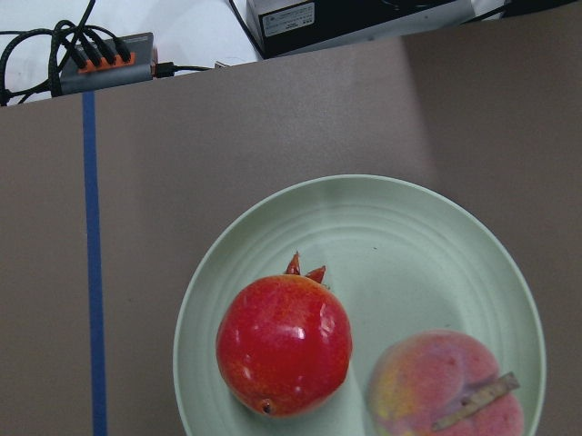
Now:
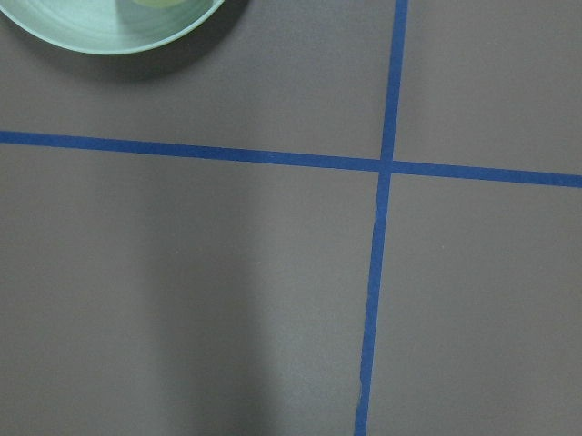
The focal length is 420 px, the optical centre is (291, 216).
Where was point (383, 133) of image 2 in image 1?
out of view
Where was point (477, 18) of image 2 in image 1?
out of view
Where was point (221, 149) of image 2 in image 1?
out of view
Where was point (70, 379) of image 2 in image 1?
out of view
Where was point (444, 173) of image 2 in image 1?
out of view
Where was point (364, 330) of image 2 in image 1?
out of view
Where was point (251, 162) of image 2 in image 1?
out of view
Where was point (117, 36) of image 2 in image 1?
out of view
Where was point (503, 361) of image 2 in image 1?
out of view
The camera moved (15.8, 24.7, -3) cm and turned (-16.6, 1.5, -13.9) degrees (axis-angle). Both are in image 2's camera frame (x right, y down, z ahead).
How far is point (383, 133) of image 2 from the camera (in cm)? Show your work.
In image 1: out of view, so can't triangulate
Estimated depth ≈ 34.4 cm
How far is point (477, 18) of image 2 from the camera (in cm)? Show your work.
In image 1: out of view, so can't triangulate
Estimated depth ≈ 33.6 cm
